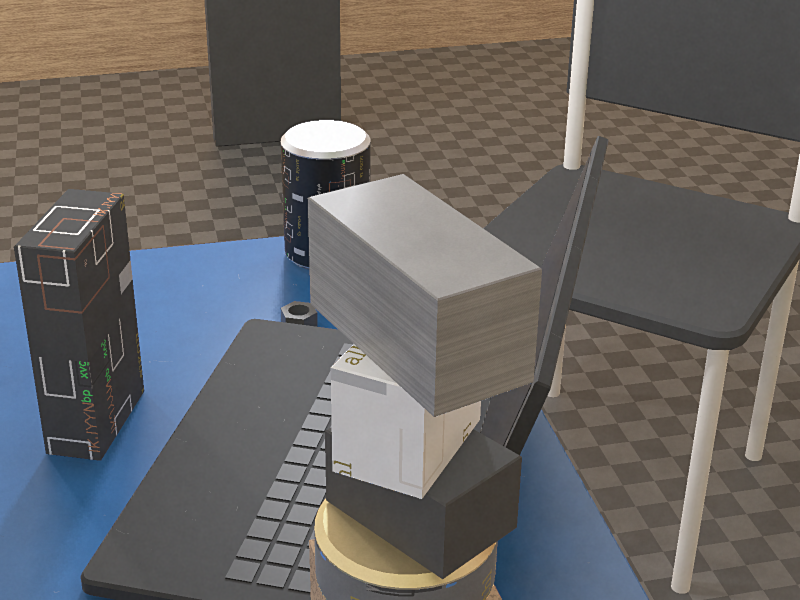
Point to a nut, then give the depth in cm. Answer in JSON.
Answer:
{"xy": [299, 314], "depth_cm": 102.2}

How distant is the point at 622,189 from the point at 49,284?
4.695ft

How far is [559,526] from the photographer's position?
0.81 m

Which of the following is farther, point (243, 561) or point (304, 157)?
point (304, 157)

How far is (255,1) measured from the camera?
3.20m

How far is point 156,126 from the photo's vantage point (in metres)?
3.49

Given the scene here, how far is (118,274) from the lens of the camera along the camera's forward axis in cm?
86.0

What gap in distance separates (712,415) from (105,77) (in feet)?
8.32

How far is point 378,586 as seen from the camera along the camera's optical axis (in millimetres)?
565

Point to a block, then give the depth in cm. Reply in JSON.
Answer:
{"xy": [424, 292], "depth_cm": 48.0}

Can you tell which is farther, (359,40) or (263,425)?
(359,40)

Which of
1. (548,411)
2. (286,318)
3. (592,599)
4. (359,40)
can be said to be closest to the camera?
(592,599)

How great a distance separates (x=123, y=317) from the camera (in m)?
0.88

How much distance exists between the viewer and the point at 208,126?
11.452 ft

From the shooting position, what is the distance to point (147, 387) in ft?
3.08

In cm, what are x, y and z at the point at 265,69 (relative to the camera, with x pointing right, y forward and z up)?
(-34.3, 329.6, 58.7)

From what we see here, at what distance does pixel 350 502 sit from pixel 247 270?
1.724 feet

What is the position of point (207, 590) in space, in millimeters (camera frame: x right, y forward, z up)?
(-110, 740, -166)

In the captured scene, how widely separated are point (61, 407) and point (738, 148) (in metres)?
2.83
